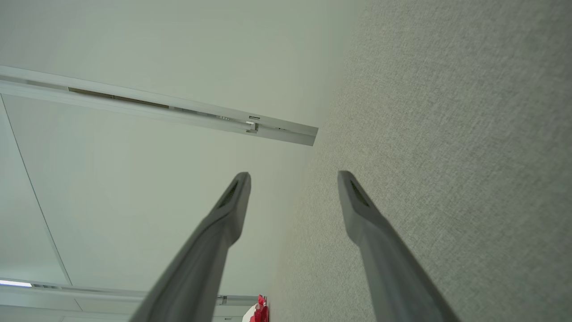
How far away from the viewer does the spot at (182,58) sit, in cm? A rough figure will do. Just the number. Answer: 63
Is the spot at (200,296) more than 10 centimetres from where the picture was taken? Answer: no
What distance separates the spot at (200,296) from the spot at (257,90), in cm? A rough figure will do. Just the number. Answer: 68
